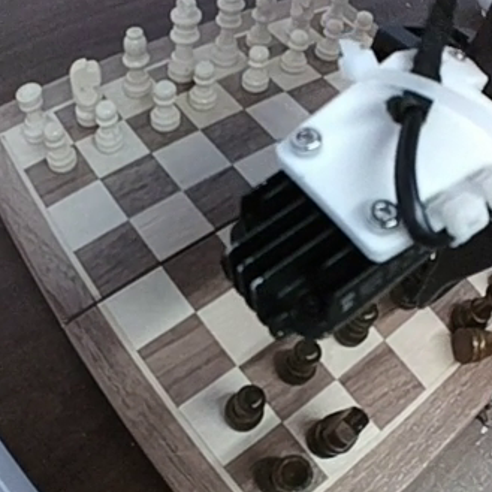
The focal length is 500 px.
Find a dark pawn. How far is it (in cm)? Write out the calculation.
Position in the image: (332, 435)
Opposite edges: (330, 416), (347, 450)
Size in the image = √((347 − 330)² + (450 − 416)²) = 38 px
True size ≈ 1.4 cm
Depth = focal length × true size ÷ size in the image = 500 × 1.4 ÷ 38 = 18.4 cm
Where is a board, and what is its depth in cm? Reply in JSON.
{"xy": [120, 237], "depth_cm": 22.3}
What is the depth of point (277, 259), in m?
0.10
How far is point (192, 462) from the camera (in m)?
0.18
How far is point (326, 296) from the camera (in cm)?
10.1
